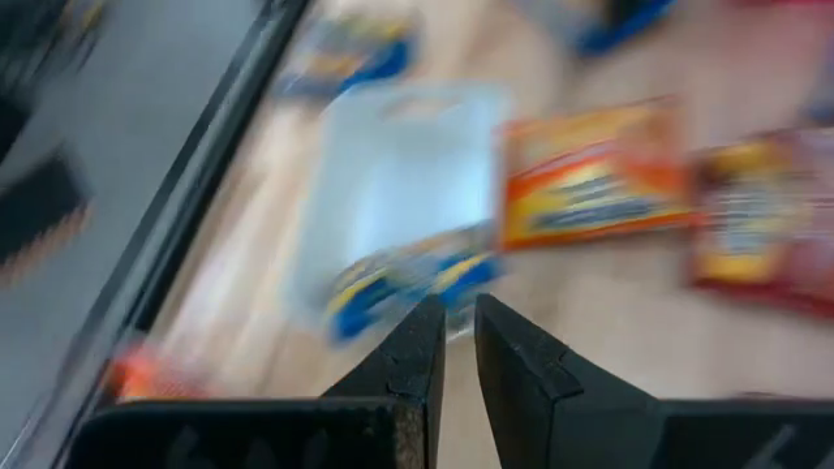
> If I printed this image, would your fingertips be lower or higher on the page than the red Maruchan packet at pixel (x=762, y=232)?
The fingertips are lower in the image.
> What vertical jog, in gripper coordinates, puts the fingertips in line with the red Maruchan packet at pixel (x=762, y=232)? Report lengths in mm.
It's 37 mm down in the gripper's frame.
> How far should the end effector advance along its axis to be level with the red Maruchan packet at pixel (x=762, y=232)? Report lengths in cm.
17 cm along the approach axis.
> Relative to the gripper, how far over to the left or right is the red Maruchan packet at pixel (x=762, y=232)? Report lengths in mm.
It's 220 mm to the right.
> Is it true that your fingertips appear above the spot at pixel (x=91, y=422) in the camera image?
Yes.
